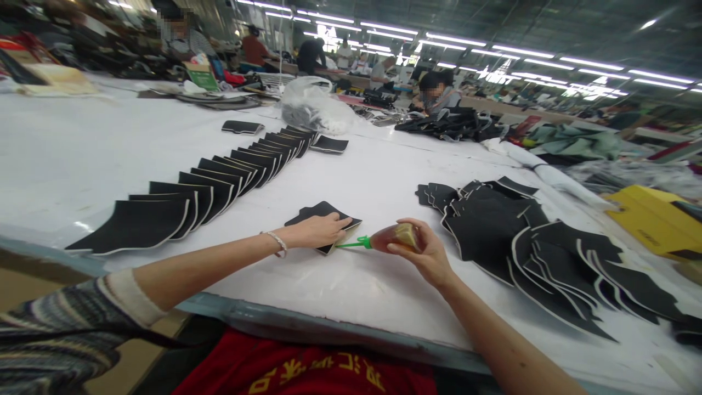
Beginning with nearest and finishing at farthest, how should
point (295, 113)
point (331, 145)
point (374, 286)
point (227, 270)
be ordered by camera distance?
point (227, 270), point (374, 286), point (331, 145), point (295, 113)

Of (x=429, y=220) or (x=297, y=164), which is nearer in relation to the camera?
(x=429, y=220)

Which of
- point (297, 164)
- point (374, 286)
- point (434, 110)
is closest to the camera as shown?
point (374, 286)

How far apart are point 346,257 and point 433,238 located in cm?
16.2

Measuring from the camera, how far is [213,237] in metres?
0.31

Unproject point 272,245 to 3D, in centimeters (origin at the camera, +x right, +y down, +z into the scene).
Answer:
(-10.0, 7.9, 22.6)

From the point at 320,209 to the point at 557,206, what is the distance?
0.85m

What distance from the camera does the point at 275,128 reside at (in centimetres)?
76.9

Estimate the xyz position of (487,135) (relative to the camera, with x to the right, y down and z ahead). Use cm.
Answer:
(91.6, -56.4, 112.7)

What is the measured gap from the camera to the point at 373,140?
83.6cm

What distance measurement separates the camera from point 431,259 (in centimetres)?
25.0

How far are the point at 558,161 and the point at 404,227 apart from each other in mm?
1206

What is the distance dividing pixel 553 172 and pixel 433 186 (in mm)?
689

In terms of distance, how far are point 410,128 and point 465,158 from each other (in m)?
0.39

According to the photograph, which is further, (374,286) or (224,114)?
(224,114)

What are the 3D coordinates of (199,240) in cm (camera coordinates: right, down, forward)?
(-26.4, 9.6, 30.3)

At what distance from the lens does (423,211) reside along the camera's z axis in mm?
465

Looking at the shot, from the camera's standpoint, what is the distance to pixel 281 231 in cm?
24.6

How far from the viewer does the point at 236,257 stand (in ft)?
0.68

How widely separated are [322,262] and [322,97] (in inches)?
32.01

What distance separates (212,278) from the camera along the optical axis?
0.677 ft

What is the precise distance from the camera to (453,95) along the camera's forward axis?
149.0 centimetres

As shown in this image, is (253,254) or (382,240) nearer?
(253,254)
